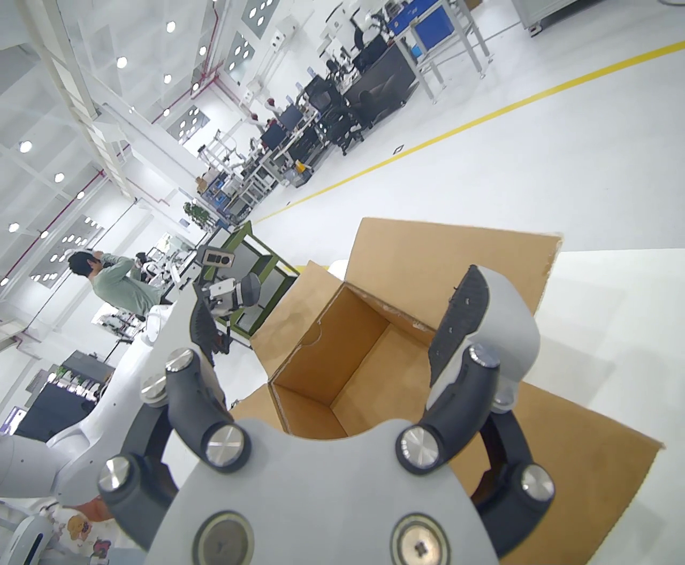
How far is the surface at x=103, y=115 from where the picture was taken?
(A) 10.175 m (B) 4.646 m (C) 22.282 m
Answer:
B
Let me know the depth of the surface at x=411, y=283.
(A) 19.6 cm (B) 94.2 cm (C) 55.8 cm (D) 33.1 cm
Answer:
D
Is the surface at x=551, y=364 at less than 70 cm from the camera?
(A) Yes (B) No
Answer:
A
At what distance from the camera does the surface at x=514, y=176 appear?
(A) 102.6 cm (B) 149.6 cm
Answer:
B
